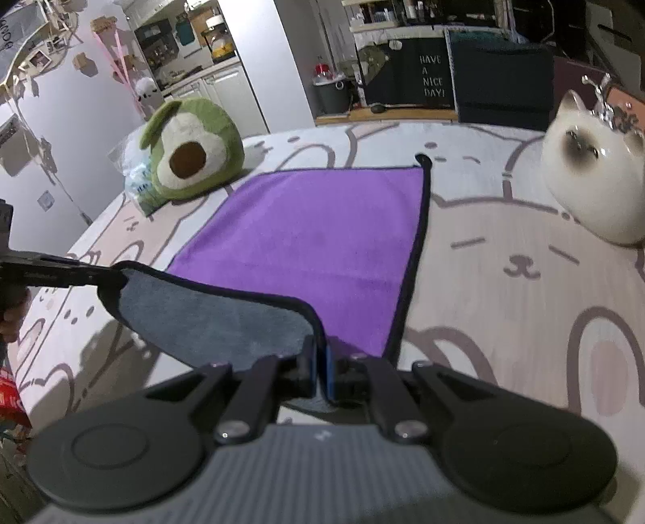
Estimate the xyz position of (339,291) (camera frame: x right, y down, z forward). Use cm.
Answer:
(1.5, 1.5, 25.9)

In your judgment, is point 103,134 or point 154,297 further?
point 103,134

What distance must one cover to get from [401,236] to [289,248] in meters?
0.12

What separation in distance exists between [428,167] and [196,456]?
0.39m

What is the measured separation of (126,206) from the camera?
59.3 cm

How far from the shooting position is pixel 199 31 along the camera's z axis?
200.1 cm

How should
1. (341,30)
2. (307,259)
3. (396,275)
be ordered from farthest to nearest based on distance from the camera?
(341,30)
(307,259)
(396,275)

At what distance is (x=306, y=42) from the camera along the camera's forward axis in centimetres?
173.3

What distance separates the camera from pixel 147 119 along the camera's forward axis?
974 mm

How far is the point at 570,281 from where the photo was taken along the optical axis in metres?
0.20

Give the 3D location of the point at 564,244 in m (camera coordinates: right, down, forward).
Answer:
(0.239, -0.029, 0.222)

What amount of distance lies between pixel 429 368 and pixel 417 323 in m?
0.14

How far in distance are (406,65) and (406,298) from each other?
1950 mm

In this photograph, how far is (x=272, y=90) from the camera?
1.94 meters

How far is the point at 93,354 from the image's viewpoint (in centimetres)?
29.5

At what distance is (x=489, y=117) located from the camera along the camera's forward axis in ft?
2.81

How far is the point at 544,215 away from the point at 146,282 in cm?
39.4

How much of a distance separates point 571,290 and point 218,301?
282 millimetres

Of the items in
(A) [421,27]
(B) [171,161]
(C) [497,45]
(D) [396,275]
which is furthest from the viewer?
(A) [421,27]

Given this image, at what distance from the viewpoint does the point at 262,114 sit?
214.5cm

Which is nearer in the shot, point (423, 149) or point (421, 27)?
point (423, 149)

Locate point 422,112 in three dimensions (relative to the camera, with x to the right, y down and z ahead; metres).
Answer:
(0.678, -1.087, 1.732)

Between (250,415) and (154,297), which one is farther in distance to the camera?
(154,297)
